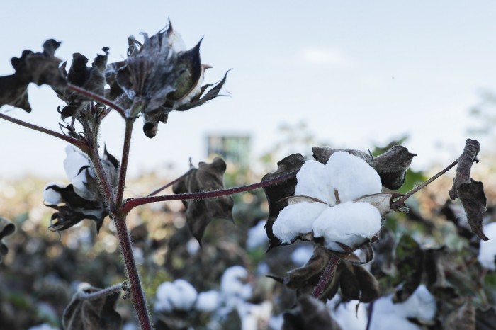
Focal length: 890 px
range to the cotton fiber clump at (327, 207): 51 cm.
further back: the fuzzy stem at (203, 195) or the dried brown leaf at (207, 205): The dried brown leaf.
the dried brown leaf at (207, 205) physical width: 5 cm.
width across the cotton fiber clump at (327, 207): 7 cm.
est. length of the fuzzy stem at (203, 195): 11 cm.
